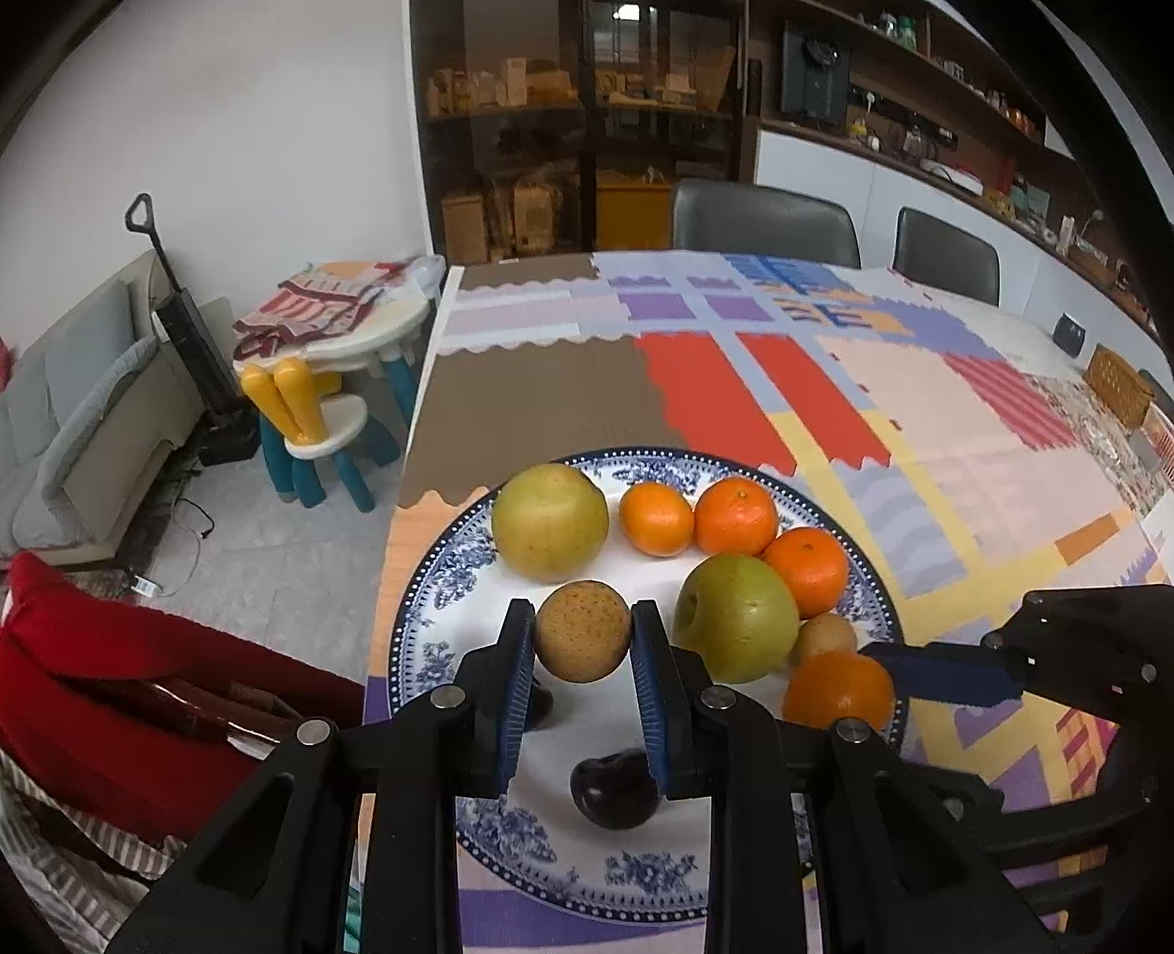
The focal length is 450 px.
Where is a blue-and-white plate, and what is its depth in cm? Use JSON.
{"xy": [650, 872], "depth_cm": 10.6}
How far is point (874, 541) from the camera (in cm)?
21.1
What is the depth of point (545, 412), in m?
0.29
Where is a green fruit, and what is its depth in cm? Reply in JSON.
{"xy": [735, 617], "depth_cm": 13.6}
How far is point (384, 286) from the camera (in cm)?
104.2
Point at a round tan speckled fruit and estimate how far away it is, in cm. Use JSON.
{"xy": [580, 643], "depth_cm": 10.2}
